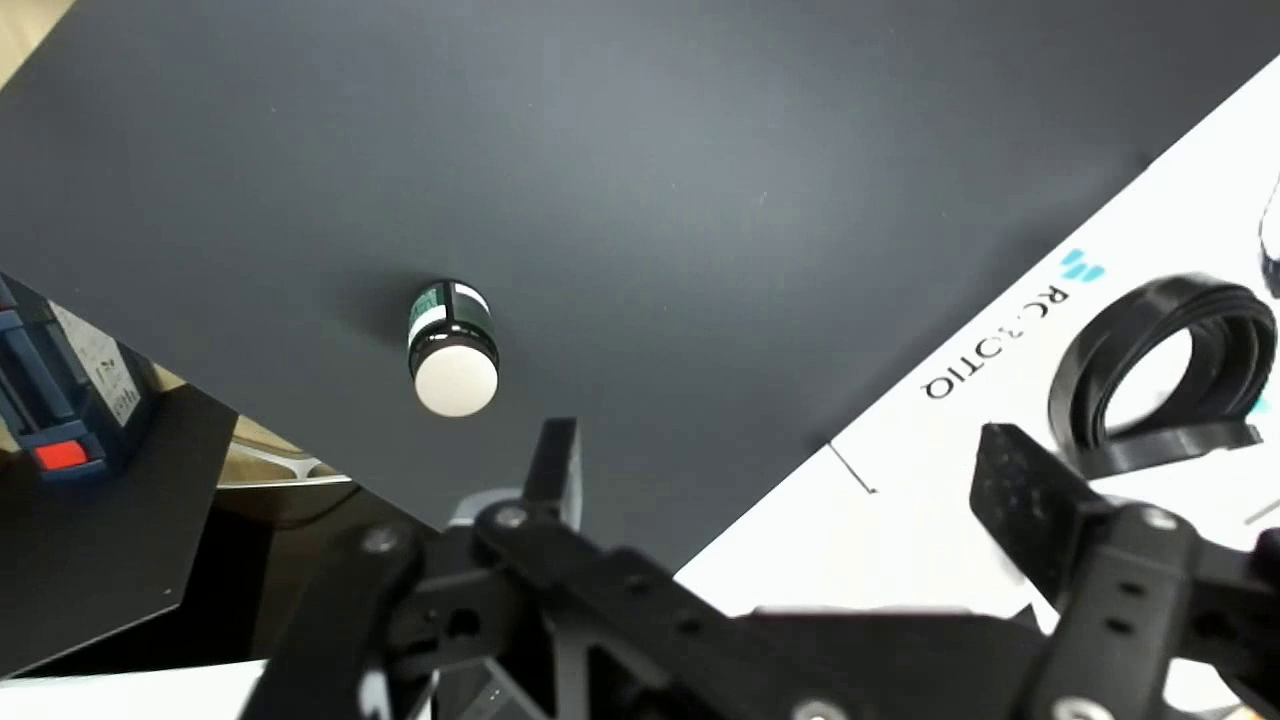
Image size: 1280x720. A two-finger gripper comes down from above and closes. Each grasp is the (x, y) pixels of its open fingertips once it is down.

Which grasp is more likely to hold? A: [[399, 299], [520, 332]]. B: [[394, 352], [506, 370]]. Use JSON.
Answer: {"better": "B", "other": "slips"}

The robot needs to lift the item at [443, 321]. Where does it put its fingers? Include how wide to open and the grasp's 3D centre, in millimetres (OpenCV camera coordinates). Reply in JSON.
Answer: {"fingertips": [[393, 364], [511, 356]], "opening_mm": 82, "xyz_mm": [-135, -3, 521]}

